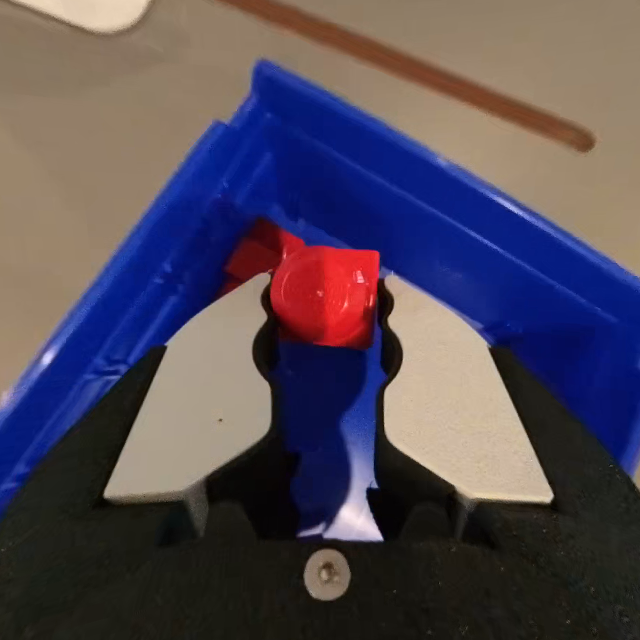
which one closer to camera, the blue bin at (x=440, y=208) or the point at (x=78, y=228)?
the blue bin at (x=440, y=208)
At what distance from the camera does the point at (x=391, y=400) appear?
about 7.8 cm
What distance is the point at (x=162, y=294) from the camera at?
about 17.7 cm
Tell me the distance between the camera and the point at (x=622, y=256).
about 27.8 cm
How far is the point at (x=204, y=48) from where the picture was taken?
about 27.1 cm
